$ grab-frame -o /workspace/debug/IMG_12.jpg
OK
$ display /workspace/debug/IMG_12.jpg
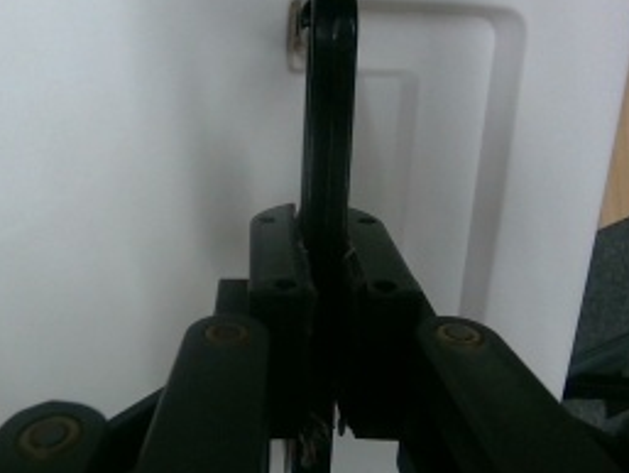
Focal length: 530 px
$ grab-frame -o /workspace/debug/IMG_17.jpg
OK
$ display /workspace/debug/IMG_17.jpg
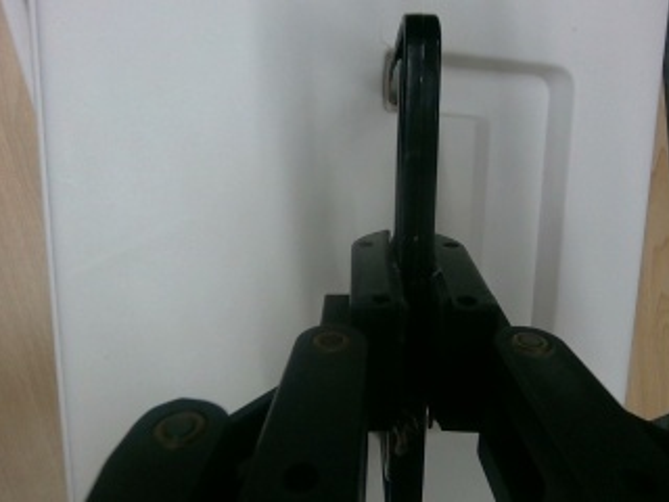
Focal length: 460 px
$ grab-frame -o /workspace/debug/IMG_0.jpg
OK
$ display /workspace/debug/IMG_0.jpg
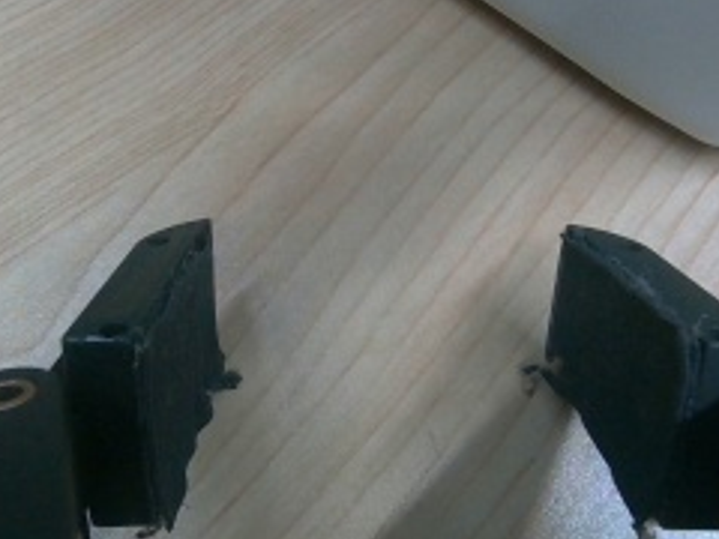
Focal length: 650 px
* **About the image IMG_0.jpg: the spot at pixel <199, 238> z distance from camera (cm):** 9
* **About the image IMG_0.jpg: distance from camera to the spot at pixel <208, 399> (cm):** 9
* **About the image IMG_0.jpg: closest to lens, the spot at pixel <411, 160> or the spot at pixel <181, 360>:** spot at pixel <181, 360>
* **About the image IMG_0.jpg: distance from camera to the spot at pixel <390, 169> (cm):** 12
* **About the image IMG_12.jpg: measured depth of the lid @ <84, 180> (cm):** 18
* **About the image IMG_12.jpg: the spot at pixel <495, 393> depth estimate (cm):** 6
